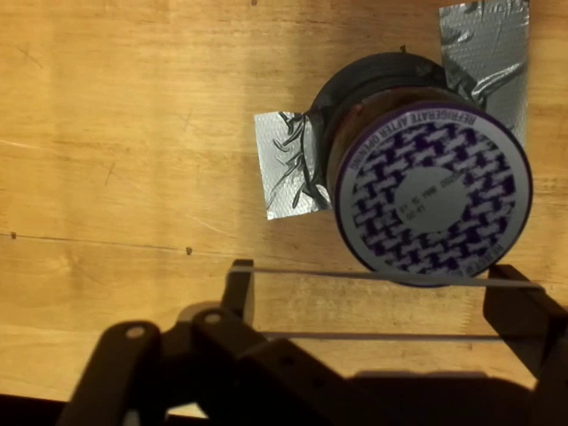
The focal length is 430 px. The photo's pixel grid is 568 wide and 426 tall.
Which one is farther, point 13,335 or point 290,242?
point 13,335

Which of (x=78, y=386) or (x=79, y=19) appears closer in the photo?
(x=78, y=386)

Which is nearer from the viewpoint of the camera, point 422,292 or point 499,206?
point 499,206

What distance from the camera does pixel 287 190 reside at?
287 millimetres

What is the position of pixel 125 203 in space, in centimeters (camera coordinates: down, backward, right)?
(-0.6, -30.6, -11.2)

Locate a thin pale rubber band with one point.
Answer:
(425, 280)

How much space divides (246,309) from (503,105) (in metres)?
0.210

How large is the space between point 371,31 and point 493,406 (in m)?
0.223

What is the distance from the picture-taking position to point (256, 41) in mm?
264

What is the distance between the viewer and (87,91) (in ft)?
0.936

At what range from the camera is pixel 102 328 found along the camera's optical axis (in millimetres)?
337

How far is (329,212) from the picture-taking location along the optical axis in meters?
0.292

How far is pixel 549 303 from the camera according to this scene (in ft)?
0.415

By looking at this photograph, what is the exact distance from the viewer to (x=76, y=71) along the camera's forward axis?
0.926ft

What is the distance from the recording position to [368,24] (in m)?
0.254

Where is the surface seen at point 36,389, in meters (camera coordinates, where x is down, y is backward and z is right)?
(0.147, -0.363, -0.206)

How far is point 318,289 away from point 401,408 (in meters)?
0.232

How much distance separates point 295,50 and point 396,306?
0.188m
